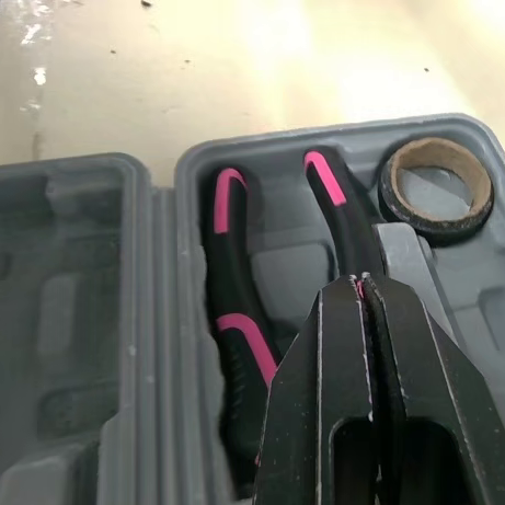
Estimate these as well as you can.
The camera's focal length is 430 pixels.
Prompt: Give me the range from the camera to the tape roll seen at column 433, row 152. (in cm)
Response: The camera is 15.8 centimetres from the tape roll seen at column 433, row 152.

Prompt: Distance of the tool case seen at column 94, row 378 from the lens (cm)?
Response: About 12.3 centimetres.

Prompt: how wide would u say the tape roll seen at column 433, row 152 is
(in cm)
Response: 3.9 centimetres, roughly.

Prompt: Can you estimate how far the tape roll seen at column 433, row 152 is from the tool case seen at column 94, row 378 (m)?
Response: It comes to 0.134 metres.

